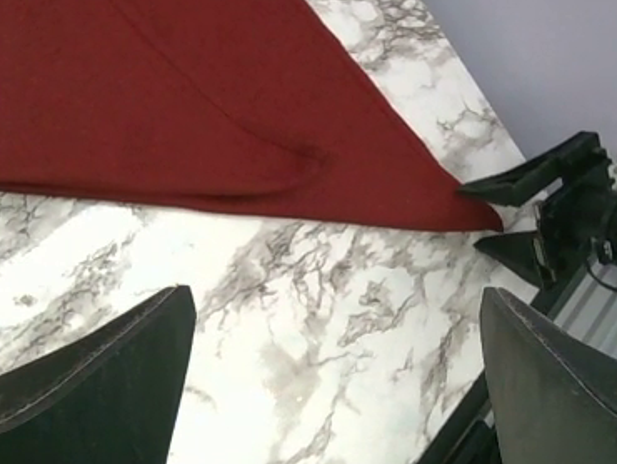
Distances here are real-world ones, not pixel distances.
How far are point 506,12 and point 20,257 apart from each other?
1.688ft

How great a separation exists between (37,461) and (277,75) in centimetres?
49.0

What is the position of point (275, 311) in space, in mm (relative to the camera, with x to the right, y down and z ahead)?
(-23, 59, 490)

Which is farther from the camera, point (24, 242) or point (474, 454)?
point (474, 454)

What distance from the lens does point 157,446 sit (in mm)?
129

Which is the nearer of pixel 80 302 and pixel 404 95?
pixel 80 302

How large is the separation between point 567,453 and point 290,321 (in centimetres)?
41.0

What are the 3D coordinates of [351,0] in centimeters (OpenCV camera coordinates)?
(4.1, -22.3, 62.3)

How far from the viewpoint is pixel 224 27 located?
1.748 feet

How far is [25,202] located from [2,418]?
367 millimetres

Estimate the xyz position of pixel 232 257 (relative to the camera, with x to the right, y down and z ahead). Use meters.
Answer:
(-0.054, 0.019, 0.483)

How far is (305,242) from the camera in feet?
1.71

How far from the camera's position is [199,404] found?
441 mm

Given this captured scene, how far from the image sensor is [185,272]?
46.1 cm

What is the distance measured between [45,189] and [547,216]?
14.56 inches

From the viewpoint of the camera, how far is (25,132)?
425 millimetres

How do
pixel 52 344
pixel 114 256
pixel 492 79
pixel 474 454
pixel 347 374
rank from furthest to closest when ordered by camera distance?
pixel 492 79
pixel 474 454
pixel 347 374
pixel 114 256
pixel 52 344

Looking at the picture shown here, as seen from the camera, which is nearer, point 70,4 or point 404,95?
point 70,4

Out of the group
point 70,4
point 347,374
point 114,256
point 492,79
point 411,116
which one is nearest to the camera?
point 114,256

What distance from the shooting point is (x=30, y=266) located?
41.0cm

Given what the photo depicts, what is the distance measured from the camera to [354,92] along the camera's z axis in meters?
0.59

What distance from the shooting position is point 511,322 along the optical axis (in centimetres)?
12.1

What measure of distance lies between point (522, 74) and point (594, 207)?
0.760 ft
